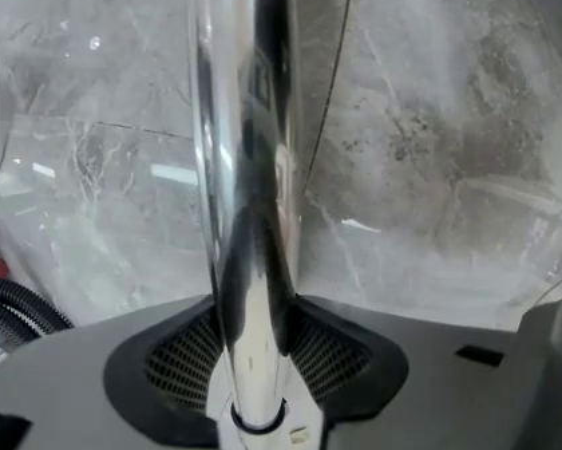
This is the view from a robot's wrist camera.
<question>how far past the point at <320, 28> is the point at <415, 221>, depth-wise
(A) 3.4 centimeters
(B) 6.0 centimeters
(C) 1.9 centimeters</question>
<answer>(A) 3.4 centimeters</answer>
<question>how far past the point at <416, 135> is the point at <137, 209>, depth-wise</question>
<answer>2.0 centimeters</answer>
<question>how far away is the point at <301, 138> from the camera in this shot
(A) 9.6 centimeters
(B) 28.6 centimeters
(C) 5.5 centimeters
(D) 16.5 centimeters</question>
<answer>(A) 9.6 centimeters</answer>
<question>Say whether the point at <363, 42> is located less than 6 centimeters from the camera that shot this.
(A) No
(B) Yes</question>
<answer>(A) No</answer>
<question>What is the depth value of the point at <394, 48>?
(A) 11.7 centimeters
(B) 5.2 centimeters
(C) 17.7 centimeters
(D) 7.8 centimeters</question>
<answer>(D) 7.8 centimeters</answer>
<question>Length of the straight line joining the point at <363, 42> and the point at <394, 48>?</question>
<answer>1.7 centimeters</answer>
